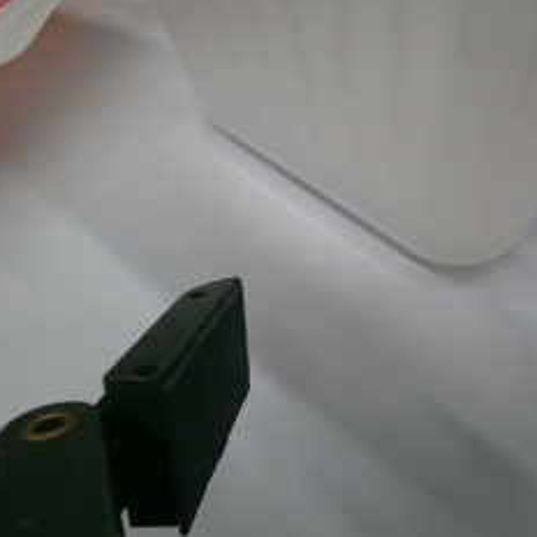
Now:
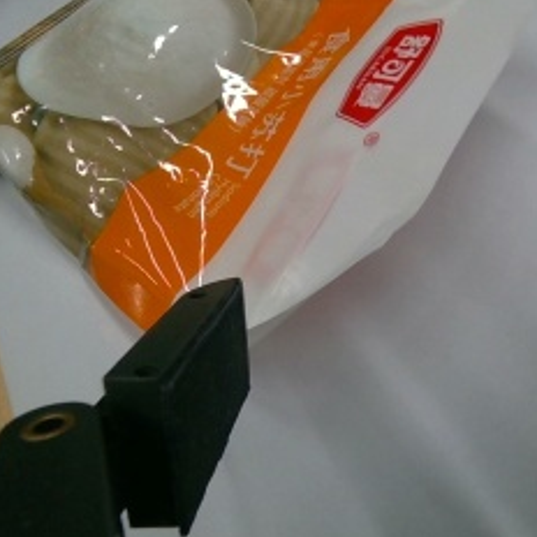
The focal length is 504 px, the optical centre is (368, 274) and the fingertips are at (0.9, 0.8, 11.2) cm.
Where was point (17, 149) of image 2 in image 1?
out of view
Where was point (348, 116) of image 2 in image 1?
out of view
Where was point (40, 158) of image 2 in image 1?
out of view
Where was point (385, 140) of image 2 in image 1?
[2, 20]
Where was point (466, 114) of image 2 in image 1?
out of view
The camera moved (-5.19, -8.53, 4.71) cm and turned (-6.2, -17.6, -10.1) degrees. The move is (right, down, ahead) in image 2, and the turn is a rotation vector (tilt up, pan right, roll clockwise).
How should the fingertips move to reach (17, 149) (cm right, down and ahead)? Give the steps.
Same point in image 1: out of view, so can't triangulate
Depth by eye ≈ 17.0 cm
Right of the camera ≈ -12.0 cm
Down from the camera ≈ -4.3 cm
From the fingertips = (right, down, depth) − fingertips = (-12.0, -4.3, 17.0) − (0.9, 0.8, 11.2) = (-12.9, -5.1, 5.8) cm
Between the fingers? no
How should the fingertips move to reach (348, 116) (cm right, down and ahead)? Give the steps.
Same point in image 1: out of view, so can't triangulate
Depth by eye ≈ 14.9 cm
Right of the camera = (x − centre x) × depth ÷ focal length = (348 − 368) × 14.9 ÷ 504 = -0.6 cm
Down from the camera = (y − centre y) × depth ÷ focal length = (116 − 274) × 14.9 ÷ 504 = -4.7 cm
From the fingertips = (right, down, depth) − fingertips = (-0.6, -4.7, 14.9) − (0.9, 0.8, 11.2) = (-1.5, -5.5, 3.7) cm
Between the fingers? no
